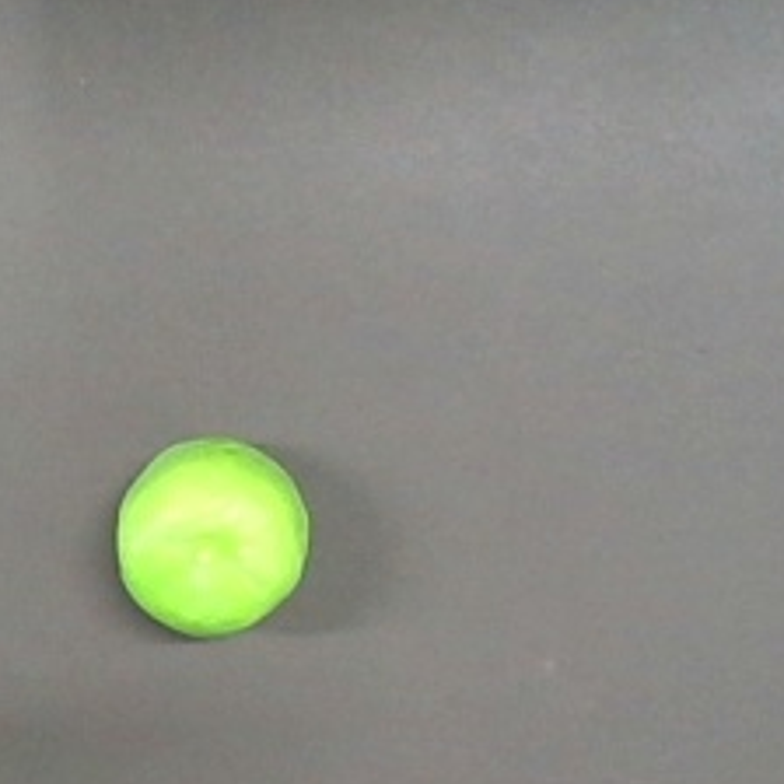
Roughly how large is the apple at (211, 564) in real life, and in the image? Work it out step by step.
Physical size ≈ 7.7 cm
Edges: (211, 439), (211, 638)
Apparent size = 638 − 439 = 199 px
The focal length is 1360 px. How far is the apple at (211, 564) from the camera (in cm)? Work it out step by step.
Distance from the camera = focal length × physical size ÷ apparent size = 1360 × 7.7 ÷ 199 = 52.6 cm
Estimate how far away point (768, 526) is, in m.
0.57
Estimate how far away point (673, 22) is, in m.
0.54
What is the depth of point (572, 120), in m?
0.54
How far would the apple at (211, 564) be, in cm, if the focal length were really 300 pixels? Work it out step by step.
Distance from the camera = focal length × physical size ÷ apparent size = 300 × 7.7 ÷ 199 = 11.6 cm
